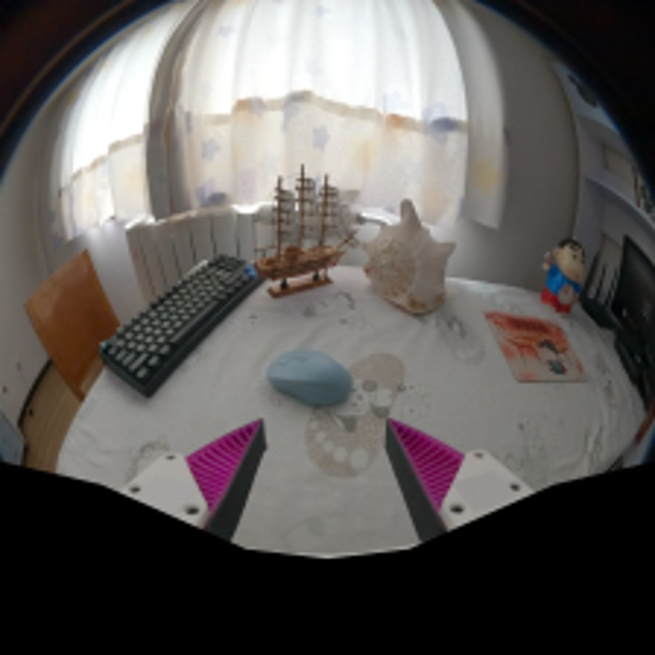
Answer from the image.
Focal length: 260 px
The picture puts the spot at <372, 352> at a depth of 14.2 inches.
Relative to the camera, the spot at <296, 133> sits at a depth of 20.2 inches.
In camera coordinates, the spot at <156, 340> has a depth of 11.6 inches.
